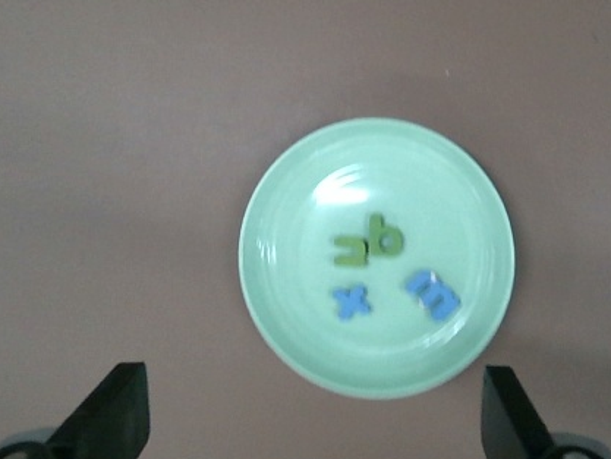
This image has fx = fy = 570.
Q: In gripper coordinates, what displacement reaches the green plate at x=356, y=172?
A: 0.6 inches right, 1.8 inches up, 10.8 inches forward
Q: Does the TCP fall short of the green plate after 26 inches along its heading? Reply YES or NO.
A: NO
